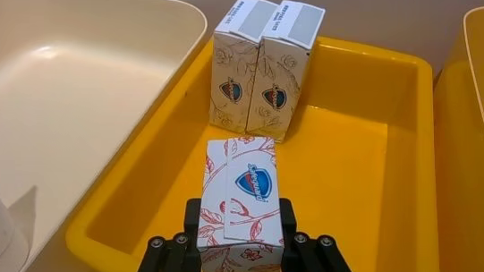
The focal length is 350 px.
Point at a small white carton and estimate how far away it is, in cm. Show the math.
Location: (240, 234)
Endpoints: (200, 210), (278, 210)
Size in the image = 278 - 200 = 78 px
True size ≈ 3.3 cm
Depth = focal length * true size / size in the image = 350 * 3.3 / 78 = 14.8 cm
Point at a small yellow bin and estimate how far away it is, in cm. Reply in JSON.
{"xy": [355, 156], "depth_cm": 30.2}
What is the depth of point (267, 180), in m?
0.157
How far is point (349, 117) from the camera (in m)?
0.333
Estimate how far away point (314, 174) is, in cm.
29.1
